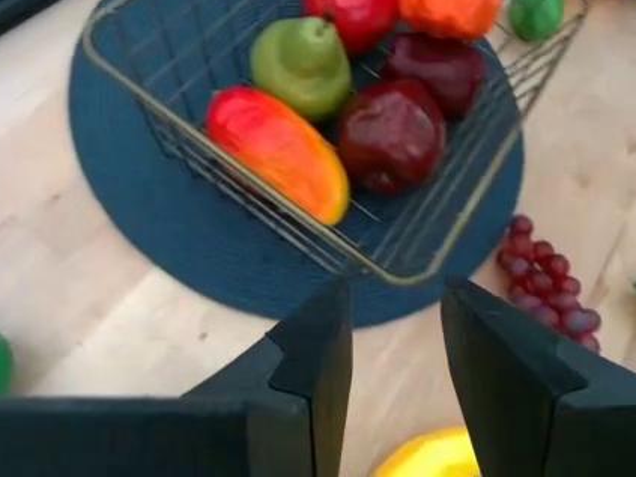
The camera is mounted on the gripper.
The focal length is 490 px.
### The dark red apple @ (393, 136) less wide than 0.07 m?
no

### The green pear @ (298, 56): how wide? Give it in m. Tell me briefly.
It measures about 0.08 m.

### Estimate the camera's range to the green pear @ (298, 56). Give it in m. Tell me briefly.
Depth: 0.33 m.

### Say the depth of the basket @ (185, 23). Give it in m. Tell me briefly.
About 0.40 m from the camera.

